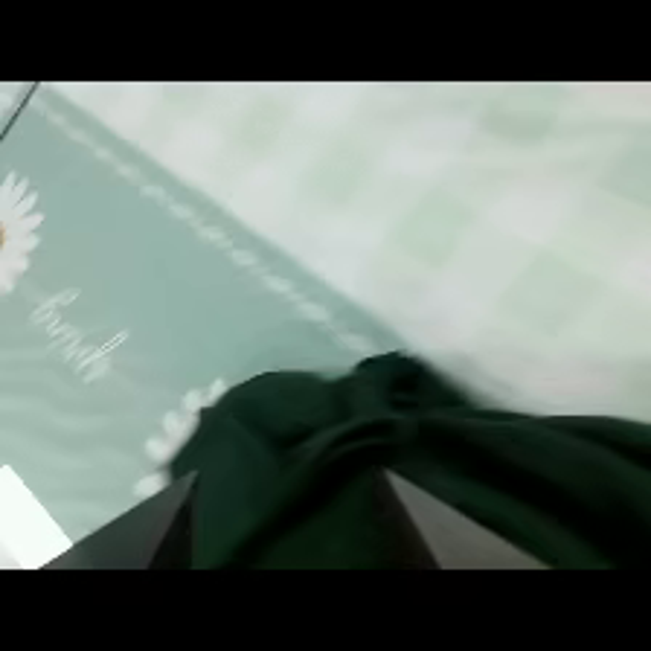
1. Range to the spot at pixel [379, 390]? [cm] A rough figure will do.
The spot at pixel [379, 390] sits about 36 cm away.
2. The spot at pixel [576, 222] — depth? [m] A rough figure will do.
Estimated at 0.35 m.
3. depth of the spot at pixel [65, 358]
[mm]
Looks like 511 mm.
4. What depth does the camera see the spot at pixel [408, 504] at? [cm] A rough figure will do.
Somewhere near 17 cm.
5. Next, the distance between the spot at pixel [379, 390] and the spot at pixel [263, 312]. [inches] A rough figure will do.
Estimated: 4 in.
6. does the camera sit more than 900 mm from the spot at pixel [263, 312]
No.
